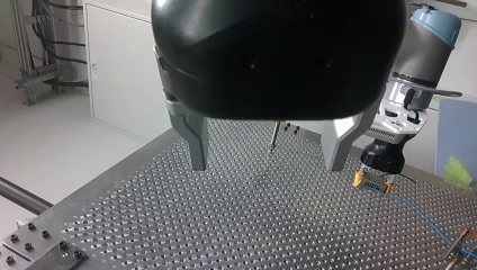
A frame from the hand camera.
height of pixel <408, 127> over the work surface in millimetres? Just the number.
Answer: 247
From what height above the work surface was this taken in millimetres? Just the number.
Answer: 461
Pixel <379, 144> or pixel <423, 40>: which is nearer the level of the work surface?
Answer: pixel <379, 144>
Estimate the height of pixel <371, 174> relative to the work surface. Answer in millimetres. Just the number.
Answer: 119
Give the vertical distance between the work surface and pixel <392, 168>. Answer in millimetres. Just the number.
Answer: 156
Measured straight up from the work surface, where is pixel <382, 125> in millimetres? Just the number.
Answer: 244
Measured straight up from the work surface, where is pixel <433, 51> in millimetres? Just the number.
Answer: 356
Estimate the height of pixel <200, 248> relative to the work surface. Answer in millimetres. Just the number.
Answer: 0
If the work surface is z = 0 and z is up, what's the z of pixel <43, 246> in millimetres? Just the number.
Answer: 0
